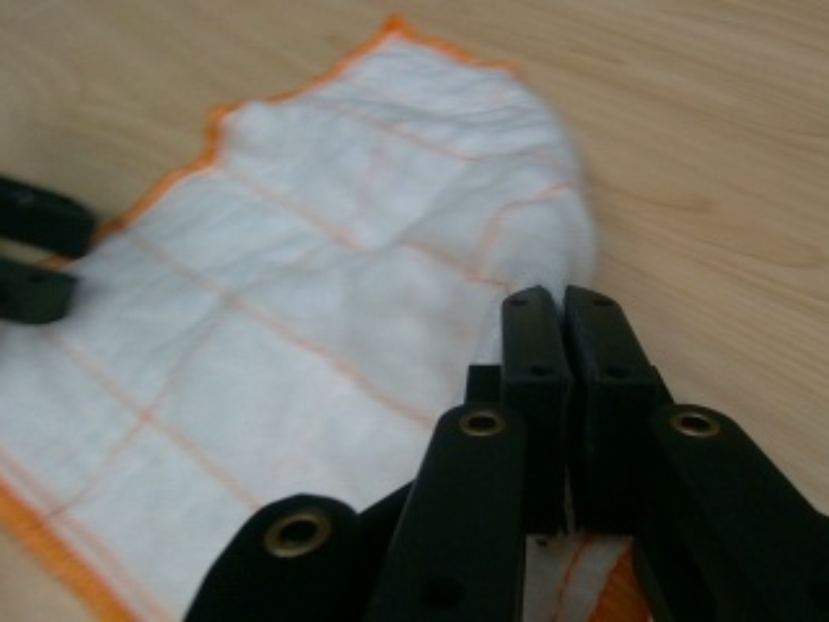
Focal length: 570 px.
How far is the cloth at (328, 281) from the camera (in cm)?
19.1
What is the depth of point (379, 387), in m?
0.168
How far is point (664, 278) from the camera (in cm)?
18.8
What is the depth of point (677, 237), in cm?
19.8
